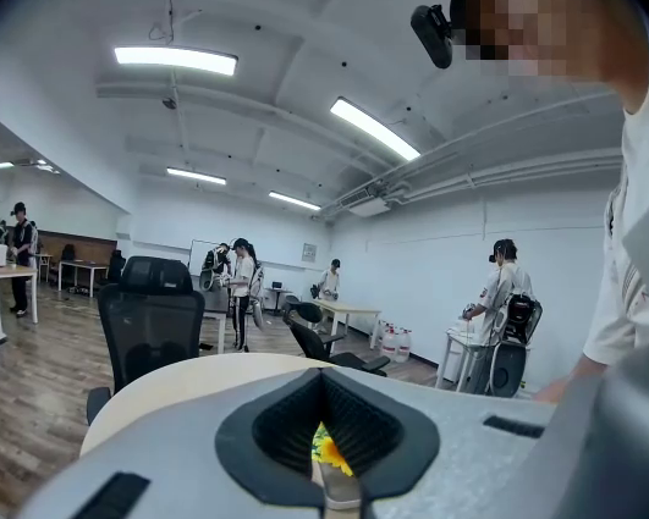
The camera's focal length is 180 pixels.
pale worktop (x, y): (168, 388)
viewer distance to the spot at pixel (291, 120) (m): 2.63
